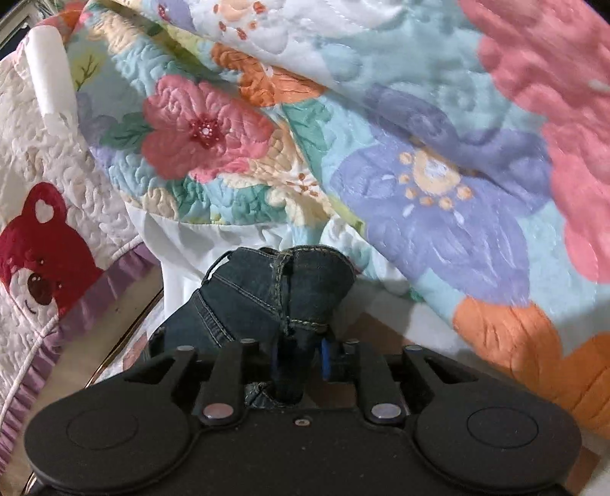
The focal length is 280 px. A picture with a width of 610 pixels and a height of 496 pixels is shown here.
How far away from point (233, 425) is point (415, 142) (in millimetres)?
194

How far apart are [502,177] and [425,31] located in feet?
0.297

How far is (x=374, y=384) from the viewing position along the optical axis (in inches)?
2.71

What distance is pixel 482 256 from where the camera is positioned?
0.442 feet

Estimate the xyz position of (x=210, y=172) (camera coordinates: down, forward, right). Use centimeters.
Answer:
(-10.1, 29.6, -10.6)

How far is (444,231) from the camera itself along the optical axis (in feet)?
0.513

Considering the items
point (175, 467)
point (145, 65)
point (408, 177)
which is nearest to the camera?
point (175, 467)

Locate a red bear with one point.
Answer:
(42, 244)

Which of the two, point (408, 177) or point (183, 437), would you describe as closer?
point (183, 437)

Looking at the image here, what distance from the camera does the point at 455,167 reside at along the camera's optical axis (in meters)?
0.155

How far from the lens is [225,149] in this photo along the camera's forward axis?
11.46 inches

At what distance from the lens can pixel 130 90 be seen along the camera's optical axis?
0.242m

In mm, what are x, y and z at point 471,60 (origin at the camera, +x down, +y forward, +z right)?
(-98, 94, 81)

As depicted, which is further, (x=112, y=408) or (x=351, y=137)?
(x=351, y=137)

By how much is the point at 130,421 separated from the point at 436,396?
0.072m

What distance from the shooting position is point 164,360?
0.261 ft

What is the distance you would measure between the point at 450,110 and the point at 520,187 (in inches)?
2.27

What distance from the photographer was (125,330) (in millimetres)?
397

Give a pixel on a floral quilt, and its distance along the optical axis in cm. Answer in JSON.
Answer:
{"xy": [381, 152], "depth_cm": 19.5}
